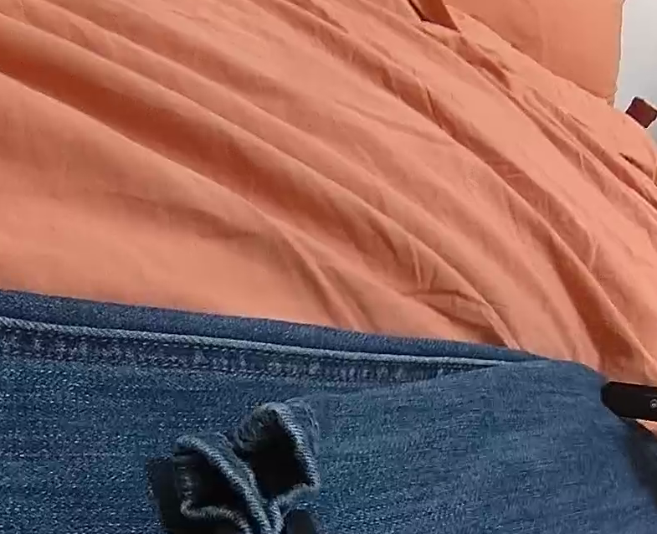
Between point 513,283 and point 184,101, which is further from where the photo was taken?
point 513,283

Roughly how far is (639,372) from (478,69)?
485 mm

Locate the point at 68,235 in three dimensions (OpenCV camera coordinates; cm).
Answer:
(-7.9, -1.2, 17.7)

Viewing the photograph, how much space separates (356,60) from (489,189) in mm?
163

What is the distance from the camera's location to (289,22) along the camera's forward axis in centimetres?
47.6

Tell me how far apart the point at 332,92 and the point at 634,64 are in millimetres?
1653

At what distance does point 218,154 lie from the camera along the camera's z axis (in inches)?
9.93

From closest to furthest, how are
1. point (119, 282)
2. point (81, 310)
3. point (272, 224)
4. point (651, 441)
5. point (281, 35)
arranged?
point (81, 310) < point (119, 282) < point (272, 224) < point (651, 441) < point (281, 35)

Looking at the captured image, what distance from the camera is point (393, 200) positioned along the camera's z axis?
0.995 feet

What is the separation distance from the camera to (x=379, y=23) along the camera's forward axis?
64.0 centimetres

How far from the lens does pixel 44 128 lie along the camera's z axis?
203 millimetres

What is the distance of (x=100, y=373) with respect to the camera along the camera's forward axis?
14.7 cm

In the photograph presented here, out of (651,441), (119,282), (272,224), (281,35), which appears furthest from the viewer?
(281,35)

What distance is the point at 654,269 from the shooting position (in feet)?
1.741

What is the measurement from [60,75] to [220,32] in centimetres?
16.6

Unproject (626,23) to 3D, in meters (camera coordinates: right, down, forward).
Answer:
(0.851, -0.727, 1.532)

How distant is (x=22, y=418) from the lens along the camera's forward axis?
0.427ft

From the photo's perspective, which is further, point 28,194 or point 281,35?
point 281,35

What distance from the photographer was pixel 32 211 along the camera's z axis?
0.175 meters

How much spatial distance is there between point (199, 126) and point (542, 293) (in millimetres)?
213

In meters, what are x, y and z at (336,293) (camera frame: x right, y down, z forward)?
(0.003, 0.010, 0.231)

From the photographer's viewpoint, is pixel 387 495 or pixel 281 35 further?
pixel 281 35
